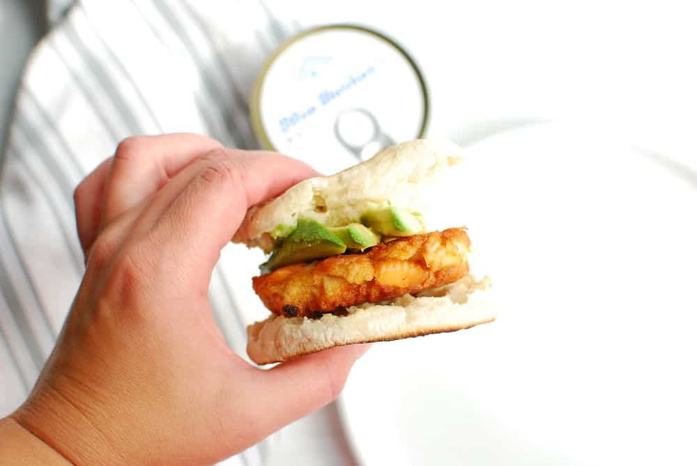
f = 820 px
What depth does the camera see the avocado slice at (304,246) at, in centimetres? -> 30.2 cm.
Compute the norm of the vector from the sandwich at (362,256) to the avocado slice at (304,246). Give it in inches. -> 0.9 in.
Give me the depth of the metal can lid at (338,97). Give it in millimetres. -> 414 mm.
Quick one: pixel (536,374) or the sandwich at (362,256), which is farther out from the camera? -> Pixel (536,374).
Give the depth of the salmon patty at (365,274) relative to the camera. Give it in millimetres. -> 288 mm.
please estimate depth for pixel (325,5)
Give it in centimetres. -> 45.0 cm.
